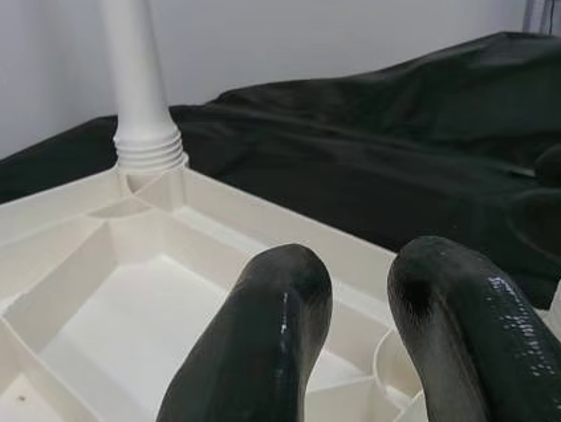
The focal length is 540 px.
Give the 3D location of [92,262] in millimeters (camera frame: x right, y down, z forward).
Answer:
(-111, 30, 326)

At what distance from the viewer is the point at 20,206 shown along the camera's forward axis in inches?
13.44

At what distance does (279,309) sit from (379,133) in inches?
20.24

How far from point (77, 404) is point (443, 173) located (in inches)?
12.84

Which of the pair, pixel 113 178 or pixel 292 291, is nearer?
pixel 292 291

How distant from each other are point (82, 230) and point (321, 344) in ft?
0.923

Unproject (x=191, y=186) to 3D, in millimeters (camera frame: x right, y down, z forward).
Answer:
(-61, -17, 378)

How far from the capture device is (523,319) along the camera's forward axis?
0.216 ft

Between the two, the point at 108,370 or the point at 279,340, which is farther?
the point at 108,370

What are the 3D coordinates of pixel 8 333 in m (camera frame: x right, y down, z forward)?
(-0.128, 0.058, 0.259)

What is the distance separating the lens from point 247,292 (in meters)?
0.078

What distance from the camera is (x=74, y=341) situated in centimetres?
28.5

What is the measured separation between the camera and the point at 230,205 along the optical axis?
1.150 ft

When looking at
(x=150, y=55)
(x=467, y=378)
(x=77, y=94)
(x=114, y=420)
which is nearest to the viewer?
(x=467, y=378)

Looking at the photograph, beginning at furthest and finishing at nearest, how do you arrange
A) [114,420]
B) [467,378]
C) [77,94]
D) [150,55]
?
[77,94] > [150,55] > [114,420] > [467,378]

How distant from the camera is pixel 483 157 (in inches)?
19.06

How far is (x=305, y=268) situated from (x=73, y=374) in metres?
0.212

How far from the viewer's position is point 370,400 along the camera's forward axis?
0.208 m

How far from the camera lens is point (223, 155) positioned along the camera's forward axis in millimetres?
475

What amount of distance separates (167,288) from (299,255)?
0.794 feet

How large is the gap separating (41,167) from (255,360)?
45.0cm

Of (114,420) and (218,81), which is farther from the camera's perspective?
(218,81)

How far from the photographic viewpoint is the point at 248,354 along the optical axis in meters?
0.064
